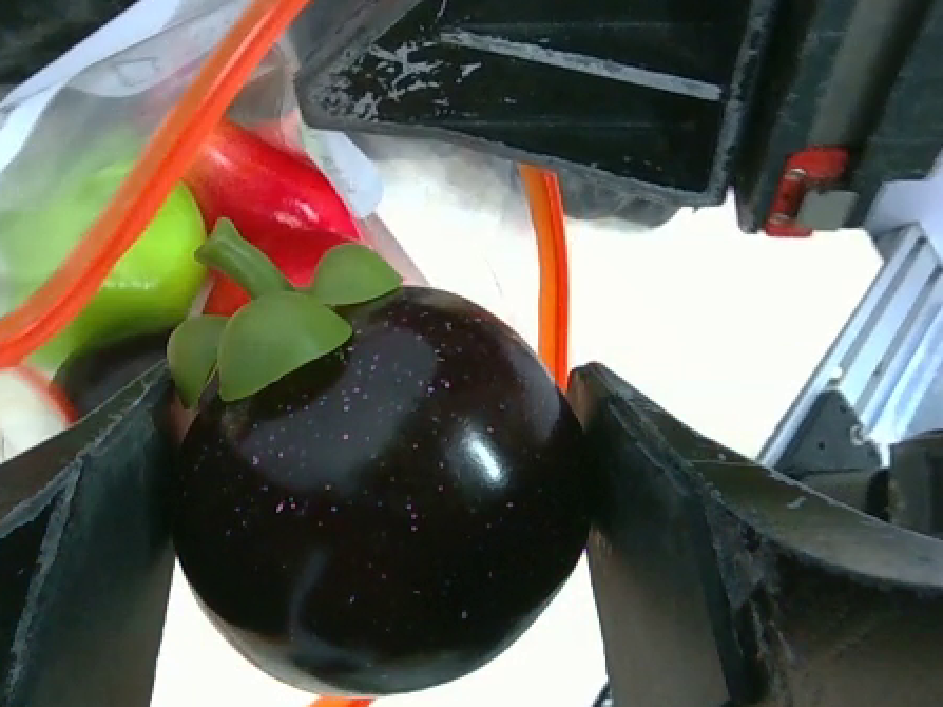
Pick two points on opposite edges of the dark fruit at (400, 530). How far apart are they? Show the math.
Real span ≈ 4.8 cm
Edge pixels: (304, 365), (479, 666)
Span in pixels = √((479 − 304)² + (666 − 365)²) = 348 px
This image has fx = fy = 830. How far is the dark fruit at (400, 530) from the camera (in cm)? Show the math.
Depth = focal length × real span / span in pixels = 830 × 4.8 / 348 = 11.4 cm
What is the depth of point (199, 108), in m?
0.127
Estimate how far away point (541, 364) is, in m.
0.133
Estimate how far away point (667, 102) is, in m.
0.138
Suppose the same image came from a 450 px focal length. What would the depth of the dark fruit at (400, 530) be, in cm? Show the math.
Depth = focal length × real span / span in pixels = 450 × 4.8 / 348 = 6.2 cm
